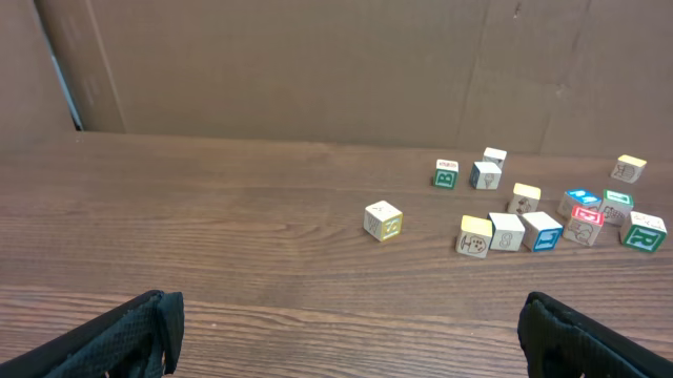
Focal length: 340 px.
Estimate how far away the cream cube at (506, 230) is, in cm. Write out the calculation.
True span: about 4.0 cm
Edge pixels: (506, 213), (506, 250)
Span in the image = 250 - 213 = 37 px
Depth = focal length * true span / span in the image = 340 * 4.0 / 37 = 36.8 cm
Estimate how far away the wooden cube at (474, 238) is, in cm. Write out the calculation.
True span: about 4.0 cm
Edge pixels: (470, 255), (479, 219)
Span in the image = sqrt((479 - 470)^2 + (255 - 219)^2) = 37 px
Depth = focal length * true span / span in the image = 340 * 4.0 / 37 = 36.8 cm
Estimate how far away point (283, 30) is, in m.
0.554
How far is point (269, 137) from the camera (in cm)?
65.1
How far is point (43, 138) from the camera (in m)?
0.618
